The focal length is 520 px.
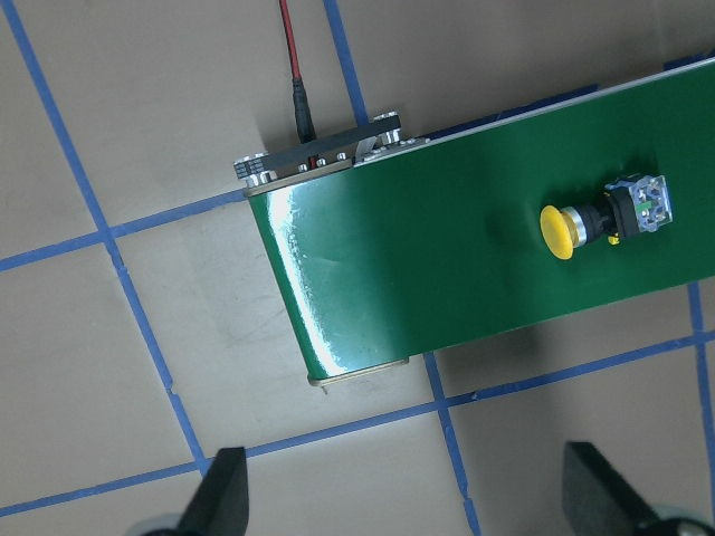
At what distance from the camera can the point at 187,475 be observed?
511 mm

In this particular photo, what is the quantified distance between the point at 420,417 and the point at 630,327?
20.8cm

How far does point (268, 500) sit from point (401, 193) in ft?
1.137

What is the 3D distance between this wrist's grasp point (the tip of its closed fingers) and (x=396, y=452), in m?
0.364

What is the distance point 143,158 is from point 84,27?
10.6cm

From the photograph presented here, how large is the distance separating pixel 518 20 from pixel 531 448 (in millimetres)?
382

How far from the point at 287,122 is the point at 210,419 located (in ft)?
0.935

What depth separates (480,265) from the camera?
1.234 feet

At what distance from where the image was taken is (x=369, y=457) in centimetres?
50.5

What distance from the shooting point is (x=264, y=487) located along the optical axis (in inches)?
20.26

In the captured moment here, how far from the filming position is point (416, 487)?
51.4cm

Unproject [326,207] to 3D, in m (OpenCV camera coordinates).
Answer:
(-0.024, -0.045, 0.367)

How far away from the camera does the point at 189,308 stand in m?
0.463

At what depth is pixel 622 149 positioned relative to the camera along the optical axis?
13.95 inches

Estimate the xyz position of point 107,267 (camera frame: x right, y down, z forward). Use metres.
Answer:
(-0.221, -0.002, 0.453)

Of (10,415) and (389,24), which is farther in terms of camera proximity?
(10,415)

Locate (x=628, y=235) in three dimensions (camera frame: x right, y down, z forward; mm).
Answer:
(176, -23, 340)

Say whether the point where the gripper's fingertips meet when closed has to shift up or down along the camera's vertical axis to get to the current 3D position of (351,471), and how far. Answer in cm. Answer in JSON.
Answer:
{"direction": "down", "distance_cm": 14.1}

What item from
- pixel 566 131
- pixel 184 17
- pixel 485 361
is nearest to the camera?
pixel 566 131

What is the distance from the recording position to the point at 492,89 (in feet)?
1.352

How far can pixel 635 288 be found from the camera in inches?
14.93

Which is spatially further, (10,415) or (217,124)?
(10,415)

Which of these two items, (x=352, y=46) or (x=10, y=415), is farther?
(x=10, y=415)

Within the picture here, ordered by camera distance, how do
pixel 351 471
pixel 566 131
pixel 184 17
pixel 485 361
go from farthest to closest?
pixel 351 471 > pixel 485 361 > pixel 184 17 > pixel 566 131

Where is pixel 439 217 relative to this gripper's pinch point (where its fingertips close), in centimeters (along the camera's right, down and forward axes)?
(4.4, -9.5, 20.7)

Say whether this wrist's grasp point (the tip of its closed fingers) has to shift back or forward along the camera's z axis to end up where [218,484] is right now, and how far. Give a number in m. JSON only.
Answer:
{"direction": "back", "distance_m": 0.037}

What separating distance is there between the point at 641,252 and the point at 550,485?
266 millimetres
